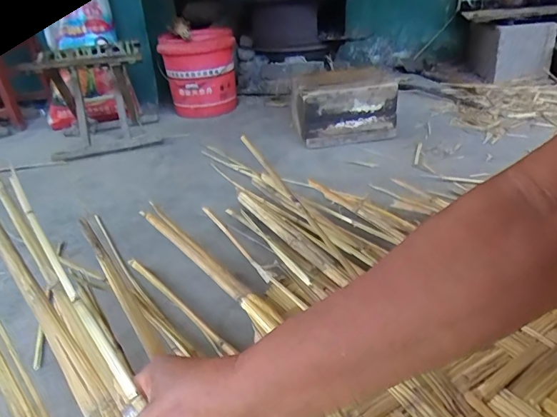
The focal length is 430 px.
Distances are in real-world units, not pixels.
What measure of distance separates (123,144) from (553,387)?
1.287m

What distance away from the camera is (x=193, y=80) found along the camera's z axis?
5.000 feet

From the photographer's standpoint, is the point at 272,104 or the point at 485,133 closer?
the point at 485,133

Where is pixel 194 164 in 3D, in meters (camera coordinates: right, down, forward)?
(-0.227, -0.119, 1.176)

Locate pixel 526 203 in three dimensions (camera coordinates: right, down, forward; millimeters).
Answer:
(141, -3, 247)

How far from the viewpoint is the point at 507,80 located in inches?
66.72

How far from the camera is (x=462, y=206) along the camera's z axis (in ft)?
0.872

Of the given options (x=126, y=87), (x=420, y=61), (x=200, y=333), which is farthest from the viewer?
(x=420, y=61)

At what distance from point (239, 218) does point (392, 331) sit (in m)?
0.608

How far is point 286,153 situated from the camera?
1188 mm

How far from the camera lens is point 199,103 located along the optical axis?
5.140 ft

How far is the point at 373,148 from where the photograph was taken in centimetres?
118.3

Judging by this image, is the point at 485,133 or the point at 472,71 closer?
the point at 485,133

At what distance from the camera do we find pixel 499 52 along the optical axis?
163.6 centimetres

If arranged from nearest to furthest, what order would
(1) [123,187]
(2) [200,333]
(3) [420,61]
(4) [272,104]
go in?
1. (2) [200,333]
2. (1) [123,187]
3. (4) [272,104]
4. (3) [420,61]

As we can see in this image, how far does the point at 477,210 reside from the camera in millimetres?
256

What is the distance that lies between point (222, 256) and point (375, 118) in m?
0.668

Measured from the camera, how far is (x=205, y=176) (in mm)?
1123

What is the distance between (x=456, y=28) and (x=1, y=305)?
214.4cm

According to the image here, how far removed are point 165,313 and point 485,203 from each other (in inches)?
19.27

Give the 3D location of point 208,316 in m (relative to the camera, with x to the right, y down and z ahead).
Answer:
(-0.095, 0.148, 0.595)

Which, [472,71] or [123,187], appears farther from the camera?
[472,71]

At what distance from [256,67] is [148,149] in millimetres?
937
